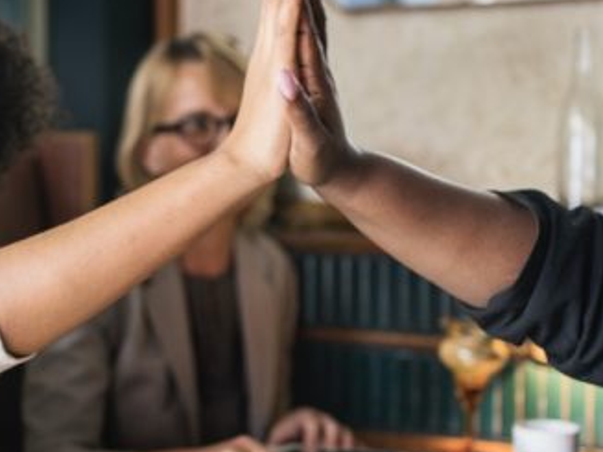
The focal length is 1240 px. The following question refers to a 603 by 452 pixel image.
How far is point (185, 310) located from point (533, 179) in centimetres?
92

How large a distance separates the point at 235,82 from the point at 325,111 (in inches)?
42.2

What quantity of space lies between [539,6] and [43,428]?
4.71ft

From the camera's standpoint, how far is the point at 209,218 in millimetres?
1353

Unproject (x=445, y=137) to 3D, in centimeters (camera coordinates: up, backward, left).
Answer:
(20, -288, -33)

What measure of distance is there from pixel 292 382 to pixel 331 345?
130mm

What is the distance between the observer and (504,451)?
261 cm

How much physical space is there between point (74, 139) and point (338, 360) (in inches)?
29.8

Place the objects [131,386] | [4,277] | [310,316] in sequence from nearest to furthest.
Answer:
[4,277] → [131,386] → [310,316]

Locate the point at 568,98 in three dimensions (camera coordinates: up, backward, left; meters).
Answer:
(0.27, -2.68, -0.56)

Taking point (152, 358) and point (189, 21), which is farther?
point (189, 21)

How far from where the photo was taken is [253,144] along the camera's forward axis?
137 cm

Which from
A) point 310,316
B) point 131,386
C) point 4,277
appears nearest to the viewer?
point 4,277

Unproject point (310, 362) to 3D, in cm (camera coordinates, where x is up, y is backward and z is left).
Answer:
(-31, -279, -2)

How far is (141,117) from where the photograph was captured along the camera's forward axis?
8.21 feet

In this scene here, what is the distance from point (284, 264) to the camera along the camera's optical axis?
262 cm

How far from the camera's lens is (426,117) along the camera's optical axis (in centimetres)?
290

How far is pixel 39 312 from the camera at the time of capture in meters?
1.31

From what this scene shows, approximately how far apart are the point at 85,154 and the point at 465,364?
3.01ft

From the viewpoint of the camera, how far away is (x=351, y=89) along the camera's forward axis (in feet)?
9.78

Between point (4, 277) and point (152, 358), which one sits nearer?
point (4, 277)

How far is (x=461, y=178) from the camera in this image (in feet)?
9.36

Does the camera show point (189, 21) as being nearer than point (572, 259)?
No
